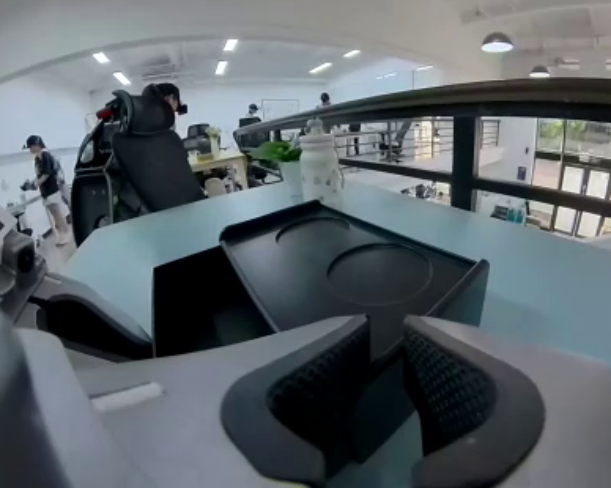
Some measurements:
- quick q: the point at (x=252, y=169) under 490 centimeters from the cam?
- yes
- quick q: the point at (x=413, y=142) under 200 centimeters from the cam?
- no
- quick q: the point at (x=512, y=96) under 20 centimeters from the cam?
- no
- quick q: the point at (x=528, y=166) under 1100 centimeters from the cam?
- yes
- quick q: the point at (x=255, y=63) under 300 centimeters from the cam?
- no
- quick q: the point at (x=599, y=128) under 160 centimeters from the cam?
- no
